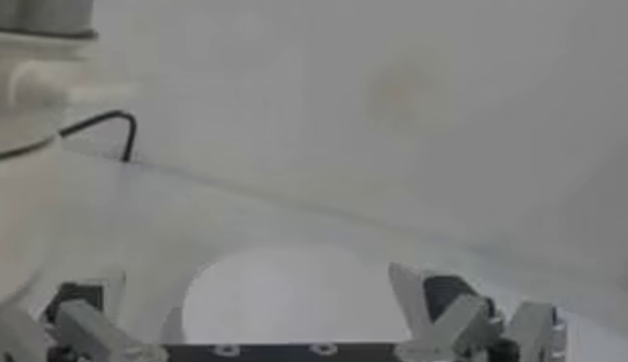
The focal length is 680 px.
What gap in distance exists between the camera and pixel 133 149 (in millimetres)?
692

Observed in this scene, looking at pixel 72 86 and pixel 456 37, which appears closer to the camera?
pixel 72 86

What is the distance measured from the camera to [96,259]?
443mm

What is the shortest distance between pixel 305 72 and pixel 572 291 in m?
0.32

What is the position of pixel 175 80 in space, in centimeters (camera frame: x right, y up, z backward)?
(-14.3, 10.3, -67.6)

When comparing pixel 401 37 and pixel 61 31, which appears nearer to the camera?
pixel 61 31

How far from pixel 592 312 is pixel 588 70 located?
0.23 metres

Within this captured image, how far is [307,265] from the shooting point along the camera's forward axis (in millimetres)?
483

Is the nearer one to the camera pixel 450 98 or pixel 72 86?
pixel 72 86

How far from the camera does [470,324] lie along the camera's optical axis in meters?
0.18

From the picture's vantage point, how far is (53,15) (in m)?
0.29

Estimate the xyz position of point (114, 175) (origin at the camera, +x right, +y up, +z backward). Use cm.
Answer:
(-19.6, 0.5, -64.6)

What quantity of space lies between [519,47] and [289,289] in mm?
370

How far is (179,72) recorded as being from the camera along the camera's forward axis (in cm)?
67.4

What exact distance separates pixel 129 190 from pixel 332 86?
22.6 centimetres

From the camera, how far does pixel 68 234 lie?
473 millimetres

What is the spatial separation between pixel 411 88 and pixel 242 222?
0.22 meters

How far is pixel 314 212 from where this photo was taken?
69.1 cm

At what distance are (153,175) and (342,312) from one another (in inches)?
12.18

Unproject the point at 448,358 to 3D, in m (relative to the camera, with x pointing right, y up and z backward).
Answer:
(0.030, -0.040, -0.163)

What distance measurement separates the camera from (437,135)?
0.69 metres
